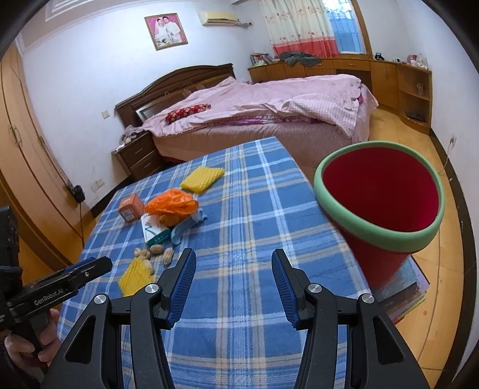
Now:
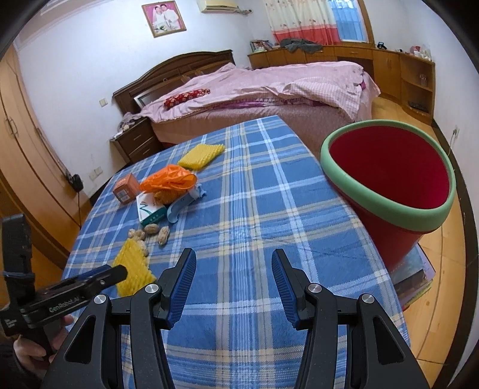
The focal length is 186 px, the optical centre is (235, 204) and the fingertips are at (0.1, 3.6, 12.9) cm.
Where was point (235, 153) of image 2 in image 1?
[234, 177]
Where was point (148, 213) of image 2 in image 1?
[153, 234]
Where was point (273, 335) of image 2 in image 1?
[265, 346]
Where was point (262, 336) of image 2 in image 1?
[256, 346]
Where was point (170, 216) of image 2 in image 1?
[173, 238]
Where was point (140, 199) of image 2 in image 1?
[145, 220]
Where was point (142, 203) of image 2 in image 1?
[147, 223]
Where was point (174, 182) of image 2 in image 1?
[177, 206]
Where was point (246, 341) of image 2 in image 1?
[241, 350]
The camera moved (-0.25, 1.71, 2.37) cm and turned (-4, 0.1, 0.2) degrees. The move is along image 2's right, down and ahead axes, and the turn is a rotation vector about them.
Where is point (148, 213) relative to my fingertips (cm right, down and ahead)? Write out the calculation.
Match in image 1: (153, 234)
Lens distortion: small
Without the rotation = (153, 234) rotated by (4, -0.1, -0.2) degrees = (153, 221)
Parallax in y = 221 - 213 = 8 px, too small to triangulate
Estimated depth ~ 26.9 cm
Right of the camera ~ -13.7 cm
Down from the camera ~ 1.4 cm
From the fingertips = (right, down, depth) - fingertips = (-13.7, 1.4, 26.9) - (0.1, 3.6, 12.9) = (-13.8, -2.2, 14.0) cm
If I closed now, would that point be between the fingertips? no
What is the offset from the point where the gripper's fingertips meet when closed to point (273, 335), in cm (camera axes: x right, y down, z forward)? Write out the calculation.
Match in image 1: (265, 346)
Lens distortion: too large to triangulate
Estimated depth ~ 12.4 cm
Right of the camera ~ 3.2 cm
Down from the camera ~ 10.9 cm
From the fingertips = (right, down, depth) - fingertips = (3.2, 10.9, 12.4) - (0.1, 3.6, 12.9) = (3.1, 7.3, -0.5) cm
If I closed now, would that point be between the fingertips? no
